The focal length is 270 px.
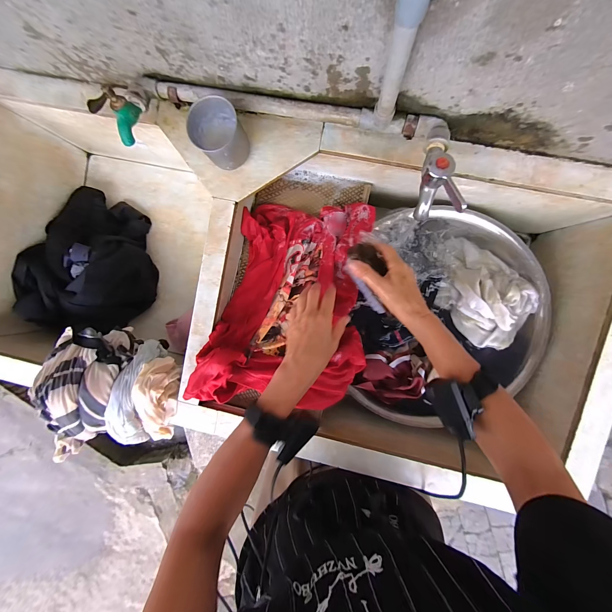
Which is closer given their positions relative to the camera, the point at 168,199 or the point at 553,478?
the point at 553,478

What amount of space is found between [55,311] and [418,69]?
30.32 inches

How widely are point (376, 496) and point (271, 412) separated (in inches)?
8.16

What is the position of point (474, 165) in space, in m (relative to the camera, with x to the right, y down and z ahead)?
(0.249, -0.208, 0.392)

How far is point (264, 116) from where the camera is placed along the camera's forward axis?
42.0 cm

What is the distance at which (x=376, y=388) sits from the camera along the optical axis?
0.515 m

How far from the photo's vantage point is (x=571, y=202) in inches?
16.42

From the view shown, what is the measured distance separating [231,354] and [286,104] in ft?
1.226

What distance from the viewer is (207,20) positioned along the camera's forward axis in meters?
0.281

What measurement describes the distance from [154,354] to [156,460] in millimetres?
1322

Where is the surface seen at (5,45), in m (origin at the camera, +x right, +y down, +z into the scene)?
(-0.449, -0.389, 0.396)

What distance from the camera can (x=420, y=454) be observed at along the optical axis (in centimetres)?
46.2

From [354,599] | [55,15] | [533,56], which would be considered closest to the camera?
[354,599]

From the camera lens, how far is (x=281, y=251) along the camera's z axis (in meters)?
0.486

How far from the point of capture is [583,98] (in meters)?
0.278

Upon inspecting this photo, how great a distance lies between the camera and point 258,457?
330 mm

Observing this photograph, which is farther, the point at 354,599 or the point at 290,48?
the point at 290,48

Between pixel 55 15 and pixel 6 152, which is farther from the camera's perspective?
pixel 6 152

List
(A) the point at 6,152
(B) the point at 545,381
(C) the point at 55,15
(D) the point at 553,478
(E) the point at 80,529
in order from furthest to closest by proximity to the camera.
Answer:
(E) the point at 80,529 > (A) the point at 6,152 > (B) the point at 545,381 > (C) the point at 55,15 > (D) the point at 553,478

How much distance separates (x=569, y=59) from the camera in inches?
9.48

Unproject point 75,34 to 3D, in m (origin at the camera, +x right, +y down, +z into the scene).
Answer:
(-0.301, -0.354, 0.346)

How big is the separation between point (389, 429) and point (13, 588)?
2365 millimetres

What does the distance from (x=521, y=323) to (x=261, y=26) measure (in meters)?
0.594
